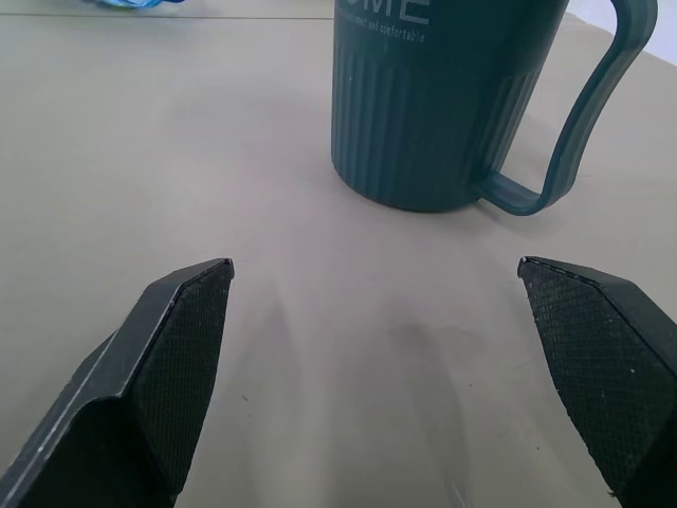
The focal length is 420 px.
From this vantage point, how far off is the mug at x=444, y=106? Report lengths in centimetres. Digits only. 13.7
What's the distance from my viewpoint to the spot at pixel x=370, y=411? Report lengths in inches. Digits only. 4.3
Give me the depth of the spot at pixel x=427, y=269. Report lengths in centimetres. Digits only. 14.7
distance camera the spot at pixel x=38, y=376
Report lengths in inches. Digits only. 4.2
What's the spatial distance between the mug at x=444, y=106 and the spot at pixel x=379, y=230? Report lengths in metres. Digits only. 0.050
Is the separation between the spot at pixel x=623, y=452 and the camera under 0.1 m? yes
